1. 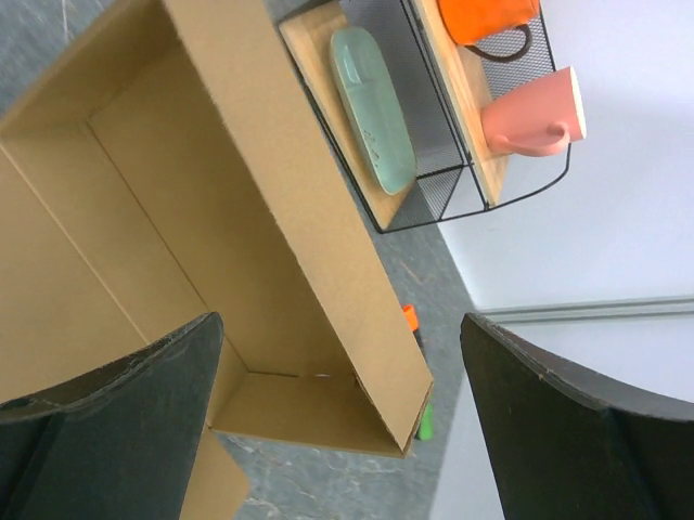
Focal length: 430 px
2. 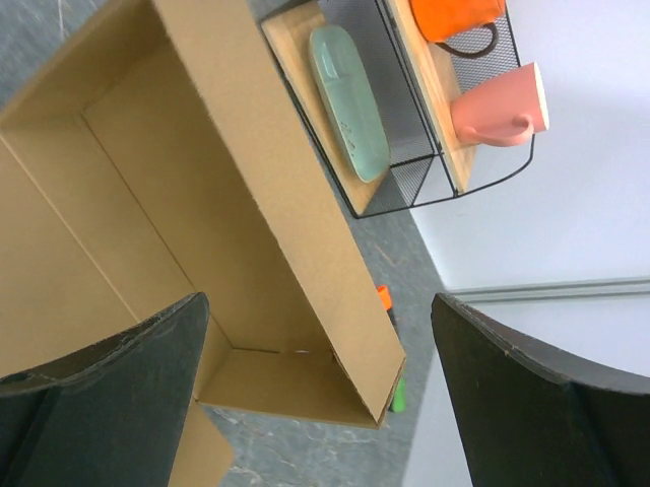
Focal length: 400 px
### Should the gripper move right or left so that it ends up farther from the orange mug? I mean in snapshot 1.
left

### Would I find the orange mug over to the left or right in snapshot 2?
right

